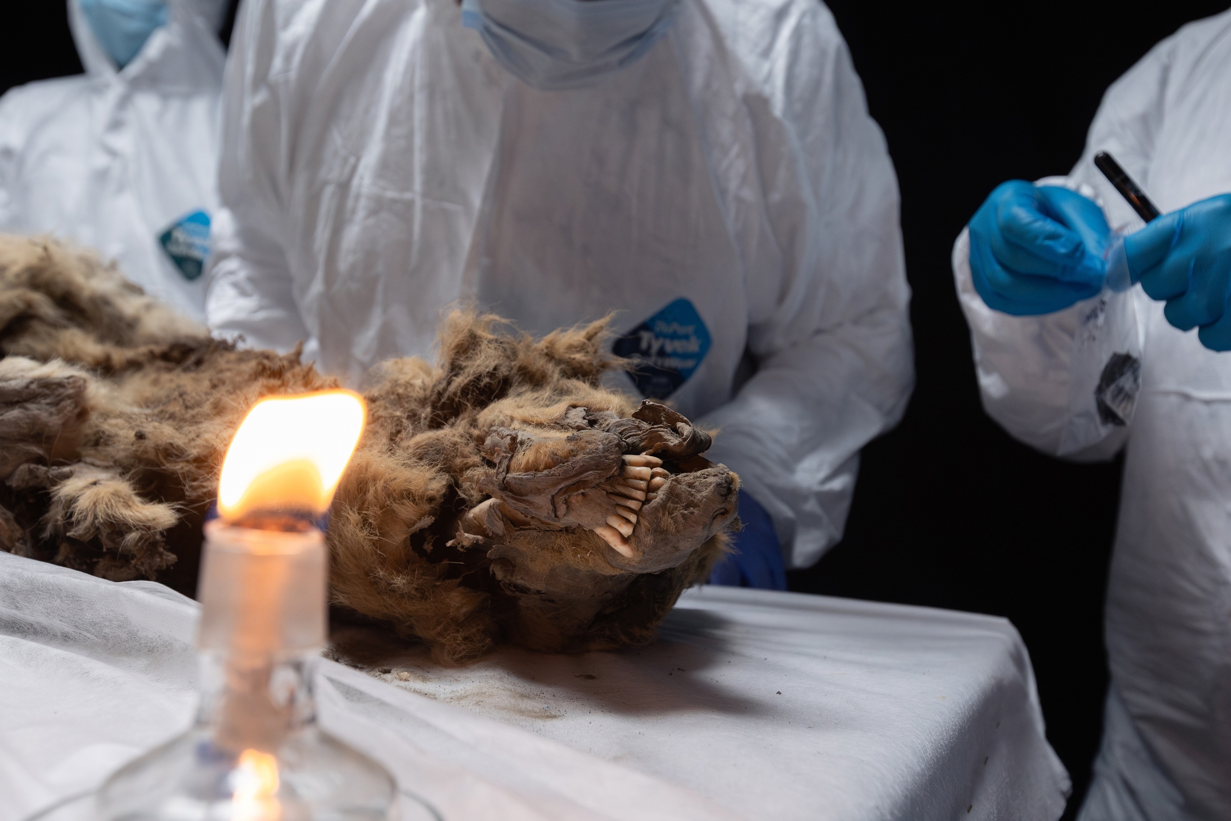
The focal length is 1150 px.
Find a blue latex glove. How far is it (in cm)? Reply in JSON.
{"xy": [1036, 249], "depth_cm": 83.0}
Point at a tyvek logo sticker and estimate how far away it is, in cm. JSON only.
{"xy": [665, 348], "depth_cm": 93.7}
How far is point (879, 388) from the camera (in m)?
1.04
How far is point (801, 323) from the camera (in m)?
1.02
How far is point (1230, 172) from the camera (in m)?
0.90
